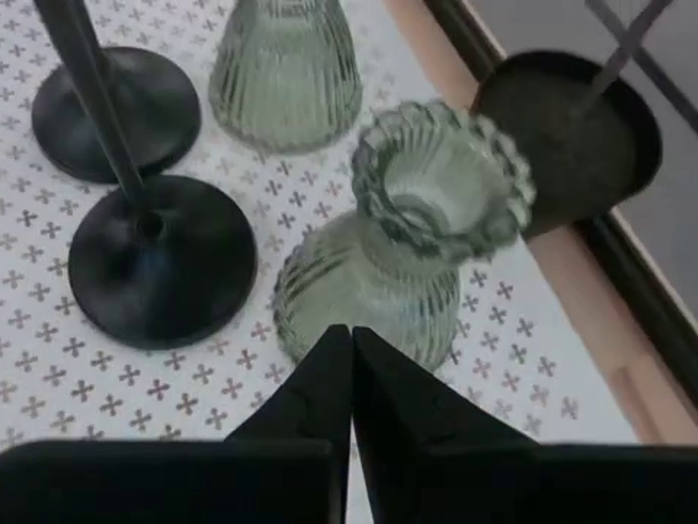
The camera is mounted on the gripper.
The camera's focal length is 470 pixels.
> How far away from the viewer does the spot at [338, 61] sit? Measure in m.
0.186 metres
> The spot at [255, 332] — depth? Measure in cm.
16.9 centimetres
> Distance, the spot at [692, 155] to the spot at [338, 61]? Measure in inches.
74.2 inches
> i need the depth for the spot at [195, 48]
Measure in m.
0.216 metres
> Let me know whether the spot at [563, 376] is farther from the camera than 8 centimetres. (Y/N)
Y
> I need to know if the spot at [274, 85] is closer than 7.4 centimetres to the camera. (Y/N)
N
